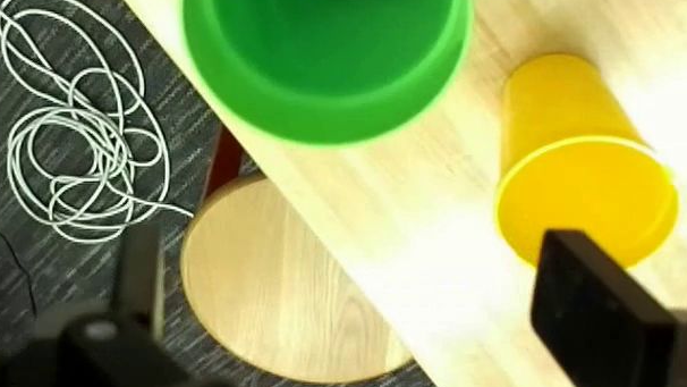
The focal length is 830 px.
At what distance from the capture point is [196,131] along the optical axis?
67.46 inches

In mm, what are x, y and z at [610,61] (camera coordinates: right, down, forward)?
(156, -79, 529)

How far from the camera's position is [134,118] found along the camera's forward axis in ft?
5.602

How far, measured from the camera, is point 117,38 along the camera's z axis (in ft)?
5.286

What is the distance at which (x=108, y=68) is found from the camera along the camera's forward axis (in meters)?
1.650

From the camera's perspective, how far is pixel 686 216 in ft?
1.910

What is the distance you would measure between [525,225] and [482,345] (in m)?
0.216

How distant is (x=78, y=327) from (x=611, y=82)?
47.4 cm

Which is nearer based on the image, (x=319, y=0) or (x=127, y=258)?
(x=127, y=258)

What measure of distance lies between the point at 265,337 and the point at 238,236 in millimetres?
164

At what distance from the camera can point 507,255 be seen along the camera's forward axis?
0.612 metres

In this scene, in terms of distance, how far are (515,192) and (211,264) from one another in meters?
0.634

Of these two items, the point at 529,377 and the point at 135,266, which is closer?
the point at 135,266

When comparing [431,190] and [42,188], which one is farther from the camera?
[42,188]

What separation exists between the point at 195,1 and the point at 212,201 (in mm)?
745

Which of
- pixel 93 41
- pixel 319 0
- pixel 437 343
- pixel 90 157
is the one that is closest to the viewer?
pixel 319 0

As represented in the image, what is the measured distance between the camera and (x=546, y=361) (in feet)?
2.174

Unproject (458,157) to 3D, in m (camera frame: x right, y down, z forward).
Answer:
(0.074, -0.024, 0.571)

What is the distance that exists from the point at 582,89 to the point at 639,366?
0.360 m

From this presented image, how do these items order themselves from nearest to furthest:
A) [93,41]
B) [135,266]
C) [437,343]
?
[135,266], [437,343], [93,41]

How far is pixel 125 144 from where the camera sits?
174.3 cm

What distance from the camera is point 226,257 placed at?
103.7cm

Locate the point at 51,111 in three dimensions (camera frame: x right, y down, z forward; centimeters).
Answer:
(-62.7, -17.6, 171.9)
